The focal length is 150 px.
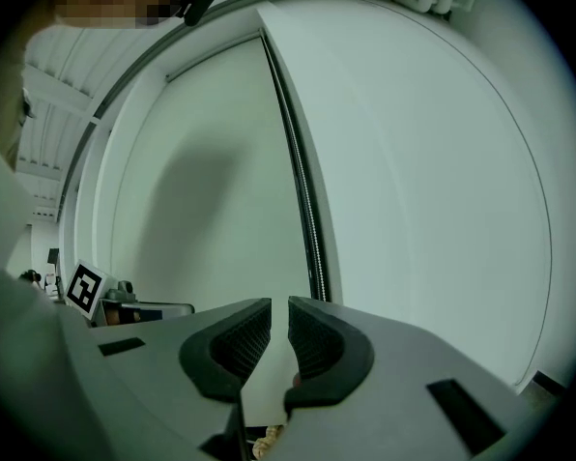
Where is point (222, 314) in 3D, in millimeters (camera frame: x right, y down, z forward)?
(-42, 55, 83)

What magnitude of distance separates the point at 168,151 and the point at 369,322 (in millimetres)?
678

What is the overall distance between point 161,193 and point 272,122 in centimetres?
42.0

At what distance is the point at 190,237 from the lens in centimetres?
34.1

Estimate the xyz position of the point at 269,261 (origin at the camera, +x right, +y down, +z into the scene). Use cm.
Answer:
(-4.0, 6.7, 31.0)

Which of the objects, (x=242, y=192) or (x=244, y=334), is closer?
(x=244, y=334)

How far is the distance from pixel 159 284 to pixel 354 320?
50.9 cm

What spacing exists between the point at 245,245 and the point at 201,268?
13.6 centimetres

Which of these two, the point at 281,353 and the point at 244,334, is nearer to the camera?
the point at 244,334

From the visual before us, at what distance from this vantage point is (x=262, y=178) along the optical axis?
336mm

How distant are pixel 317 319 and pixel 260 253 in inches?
9.92

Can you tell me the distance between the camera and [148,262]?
352mm

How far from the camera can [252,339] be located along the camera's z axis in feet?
0.29

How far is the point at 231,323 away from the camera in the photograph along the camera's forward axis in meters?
0.07

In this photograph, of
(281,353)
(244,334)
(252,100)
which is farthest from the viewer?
(252,100)

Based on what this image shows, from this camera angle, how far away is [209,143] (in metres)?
0.38

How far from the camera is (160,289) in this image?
13.17 inches

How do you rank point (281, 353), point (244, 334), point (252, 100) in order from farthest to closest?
point (252, 100), point (281, 353), point (244, 334)

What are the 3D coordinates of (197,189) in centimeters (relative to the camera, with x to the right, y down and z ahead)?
(-25.1, -11.2, 35.6)

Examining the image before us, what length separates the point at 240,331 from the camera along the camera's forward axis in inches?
2.97

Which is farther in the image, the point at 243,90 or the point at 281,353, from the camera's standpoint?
the point at 243,90

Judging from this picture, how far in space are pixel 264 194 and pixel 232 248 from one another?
0.15 metres

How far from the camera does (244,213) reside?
1.082ft
